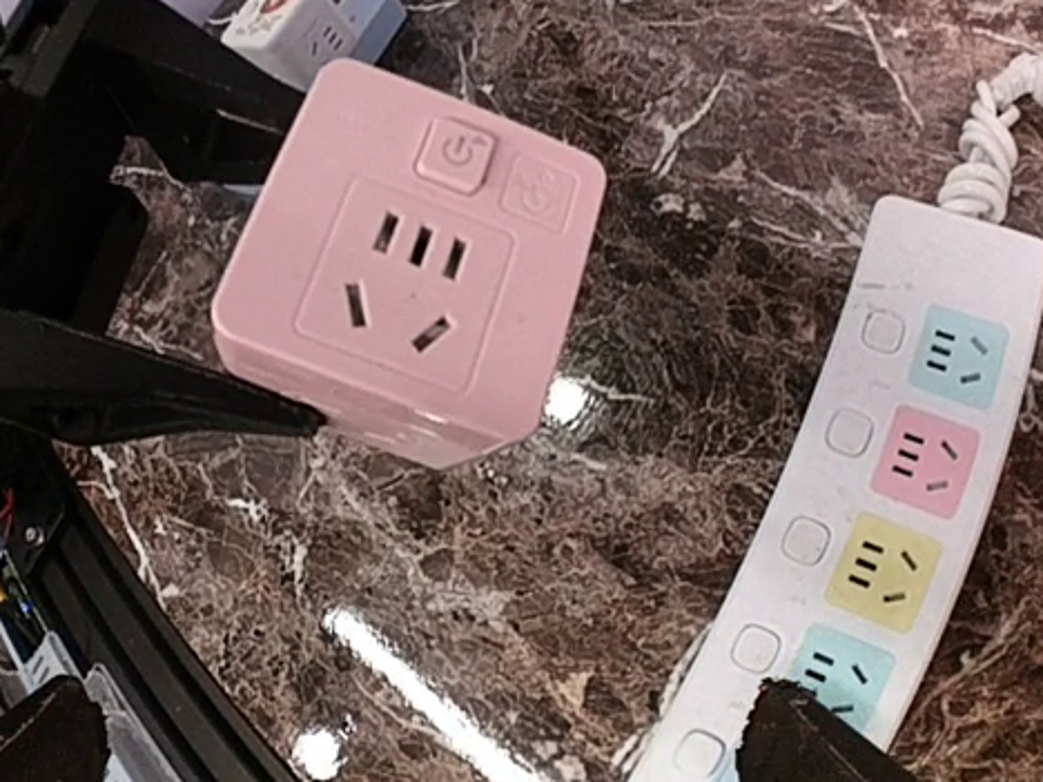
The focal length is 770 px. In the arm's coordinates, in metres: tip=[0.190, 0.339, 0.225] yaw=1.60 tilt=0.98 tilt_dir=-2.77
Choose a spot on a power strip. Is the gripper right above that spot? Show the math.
Power strip: at (847, 584)
Where the gripper would land: (666, 699)
Error right in the picture ≈ 0.068 m
Error up in the picture ≈ 0.031 m
Picture right, in the arm's axes = (cos(yaw), sin(yaw)) = (cos(1.60), sin(1.60)) = (-0.029, 1.000)
Picture up, in the arm's axes = (-sin(yaw), cos(yaw)) = (-1.000, -0.029)
Move = error right × picture right + error up × picture up = 0.068 × (-0.029, 1.000) + 0.031 × (-1.000, -0.029) = (-0.033, 0.067) m
New position = tip + move = (0.190, 0.339) + (-0.033, 0.067) = (0.157, 0.406) m
Distance to move = √((-0.033)² + 0.067²) = 0.075 m
Lined up (within 0.02 m)? 0.075 ≥ 0.02, so no
